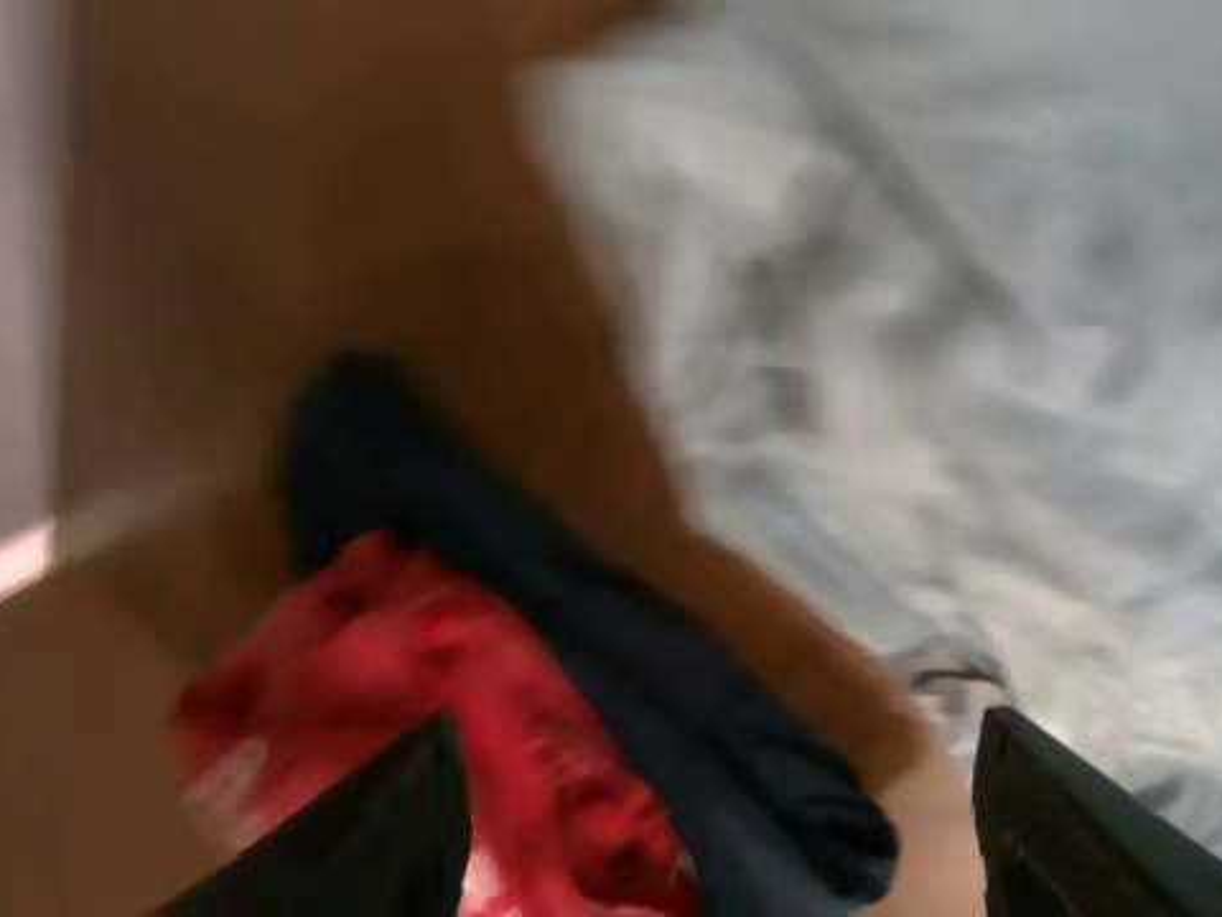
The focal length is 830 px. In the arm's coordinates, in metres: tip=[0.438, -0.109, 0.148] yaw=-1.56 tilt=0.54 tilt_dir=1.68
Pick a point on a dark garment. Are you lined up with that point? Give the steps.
Dark garment: at (785, 829)
Going straight down, the gripper lands at: (1000, 389)
Error right in the picture ≈ -0.040 m
Error up in the picture ≈ -0.164 m
Picture right, in the arm's axes = (cos(yaw), sin(yaw)) = (cos(-1.56), sin(-1.56)) = (0.011, -1.000)
Picture up, in the arm's axes = (-sin(yaw), cos(yaw)) = (1.000, 0.011)
Move = error right × picture right + error up × picture up = -0.040 × (0.011, -1.000) + (-0.164) × (1.000, 0.011) = (-0.164, 0.038) m
Target = tip + move = (0.438, -0.109) + (-0.164, 0.038) = (0.274, -0.071) m
Length of the move = √((-0.164)² + 0.038²) = 0.168 m
Lined up (within 0.02 m)? 0.168 ≥ 0.02, so no
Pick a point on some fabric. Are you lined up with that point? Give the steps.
Fabric: at (1067, 263)
Going straight down, the gripper lands at: (1000, 389)
Error right in the picture ≈ 0.008 m
Error up in the picture ≈ 0.031 m
Picture right, in the arm's axes = (cos(yaw), sin(yaw)) = (cos(-1.56), sin(-1.56)) = (0.011, -1.000)
Picture up, in the arm's axes = (-sin(yaw), cos(yaw)) = (1.000, 0.011)
Move = error right × picture right + error up × picture up = 0.008 × (0.011, -1.000) + 0.031 × (1.000, 0.011) = (0.031, -0.008) m
Target = tip + move = (0.438, -0.109) + (0.031, -0.008) = (0.469, -0.117) m
Length of the move = √(0.031² + (-0.008)²) = 0.032 m
Lined up (within 0.02 m)? 0.032 ≥ 0.02, so no
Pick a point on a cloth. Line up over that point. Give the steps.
Cloth: at (388, 648)
Going straight down, the gripper lands at: (1000, 389)
Error right in the picture ≈ -0.162 m
Error up in the picture ≈ -0.106 m
Picture right, in the arm's axes = (cos(yaw), sin(yaw)) = (cos(-1.56), sin(-1.56)) = (0.011, -1.000)
Picture up, in the arm's axes = (-sin(yaw), cos(yaw)) = (1.000, 0.011)
Move = error right × picture right + error up × picture up = -0.162 × (0.011, -1.000) + (-0.106) × (1.000, 0.011) = (-0.108, 0.161) m
Target = tip + move = (0.438, -0.109) + (-0.108, 0.161) = (0.330, 0.052) m
Length of the move = √((-0.108)² + 0.161²) = 0.194 m
Lined up already (within 0.02 m)? 0.194 ≥ 0.02, so no
